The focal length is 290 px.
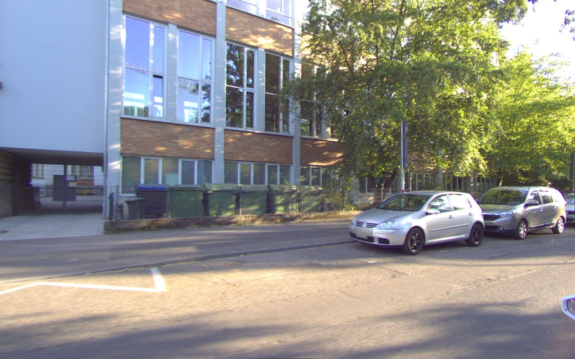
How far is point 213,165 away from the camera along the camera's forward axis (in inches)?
579

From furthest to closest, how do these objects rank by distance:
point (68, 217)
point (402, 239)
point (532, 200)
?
point (68, 217)
point (532, 200)
point (402, 239)

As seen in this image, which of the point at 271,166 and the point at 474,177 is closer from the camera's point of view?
the point at 271,166

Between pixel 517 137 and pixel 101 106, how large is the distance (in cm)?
2731

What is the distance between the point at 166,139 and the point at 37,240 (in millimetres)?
6887

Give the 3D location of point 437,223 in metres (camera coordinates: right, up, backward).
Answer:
(3.67, -1.01, -7.34)

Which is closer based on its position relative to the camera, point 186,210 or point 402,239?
point 402,239

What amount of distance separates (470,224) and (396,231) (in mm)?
2817

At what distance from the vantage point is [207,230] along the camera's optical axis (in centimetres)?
938

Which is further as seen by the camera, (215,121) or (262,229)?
(215,121)

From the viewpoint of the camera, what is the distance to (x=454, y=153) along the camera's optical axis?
1254 cm

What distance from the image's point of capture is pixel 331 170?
18.8 m

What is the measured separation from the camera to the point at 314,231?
956 centimetres

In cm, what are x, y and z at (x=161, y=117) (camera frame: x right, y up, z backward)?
(-597, 289, -1372)

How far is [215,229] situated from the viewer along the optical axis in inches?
378

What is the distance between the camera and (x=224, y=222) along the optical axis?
1081 cm

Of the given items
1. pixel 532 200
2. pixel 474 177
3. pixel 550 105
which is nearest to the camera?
pixel 532 200

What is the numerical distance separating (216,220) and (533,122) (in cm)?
2184

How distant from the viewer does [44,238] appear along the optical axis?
7.95 m

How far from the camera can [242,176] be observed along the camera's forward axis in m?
15.8

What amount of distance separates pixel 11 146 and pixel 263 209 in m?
11.2

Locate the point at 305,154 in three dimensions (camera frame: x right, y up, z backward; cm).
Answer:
(93, 154, -1757)

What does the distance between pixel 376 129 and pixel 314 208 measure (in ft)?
13.7
